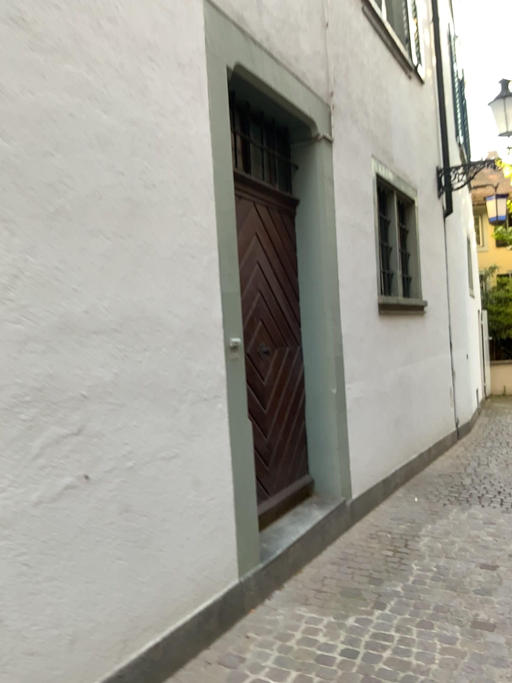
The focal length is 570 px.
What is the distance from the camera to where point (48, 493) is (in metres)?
1.91

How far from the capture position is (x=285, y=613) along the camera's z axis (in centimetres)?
286

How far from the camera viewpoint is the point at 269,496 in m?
3.84

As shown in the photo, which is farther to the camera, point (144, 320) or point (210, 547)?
point (210, 547)

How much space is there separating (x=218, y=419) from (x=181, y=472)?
15.3 inches

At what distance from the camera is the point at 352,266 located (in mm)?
4734

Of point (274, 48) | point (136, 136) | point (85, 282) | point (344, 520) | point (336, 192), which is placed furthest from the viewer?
point (336, 192)

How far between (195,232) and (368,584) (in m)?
2.14

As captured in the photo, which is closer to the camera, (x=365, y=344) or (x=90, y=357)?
(x=90, y=357)

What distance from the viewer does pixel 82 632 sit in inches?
79.3

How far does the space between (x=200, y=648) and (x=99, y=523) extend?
0.88m

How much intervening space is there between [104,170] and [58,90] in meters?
0.32

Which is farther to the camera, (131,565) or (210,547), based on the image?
(210,547)

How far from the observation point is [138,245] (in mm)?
2393

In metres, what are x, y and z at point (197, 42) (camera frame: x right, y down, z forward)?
(-0.28, -1.43, 2.81)

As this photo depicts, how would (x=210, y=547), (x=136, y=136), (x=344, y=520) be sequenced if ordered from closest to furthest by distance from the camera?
1. (x=136, y=136)
2. (x=210, y=547)
3. (x=344, y=520)

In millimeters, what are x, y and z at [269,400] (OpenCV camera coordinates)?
(99, 452, 3918)

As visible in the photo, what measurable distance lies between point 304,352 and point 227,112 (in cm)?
192

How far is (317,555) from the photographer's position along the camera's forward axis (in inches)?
142

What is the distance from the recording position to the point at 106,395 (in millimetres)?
2188

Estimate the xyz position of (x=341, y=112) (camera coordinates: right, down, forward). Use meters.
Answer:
(0.72, -1.84, 4.75)

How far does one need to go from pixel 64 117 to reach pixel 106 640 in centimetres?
191

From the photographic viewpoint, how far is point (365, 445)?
4.77 m
